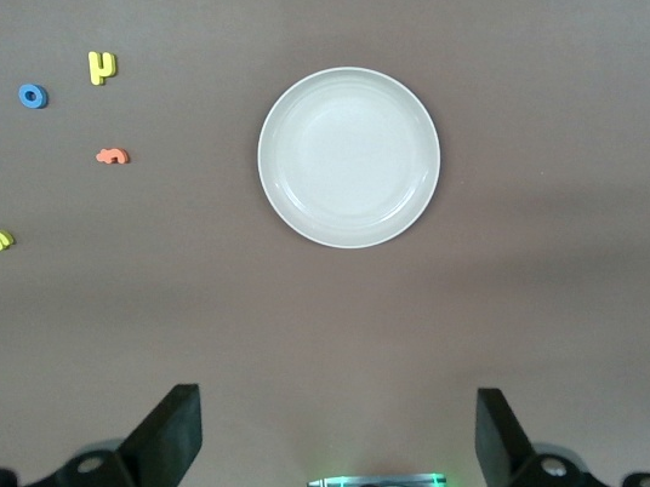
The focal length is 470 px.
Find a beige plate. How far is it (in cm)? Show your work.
Position in the image: (347, 156)
Opposite edges: (257, 158), (440, 158)
Span in pixels = 440 - 257 = 183 px
Physical span: about 20.0 cm
Depth = focal length * physical span / span in pixels = 470 * 20.0 / 183 = 51.4 cm
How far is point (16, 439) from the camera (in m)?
0.633
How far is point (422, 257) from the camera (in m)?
0.569
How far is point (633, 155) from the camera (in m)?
0.537
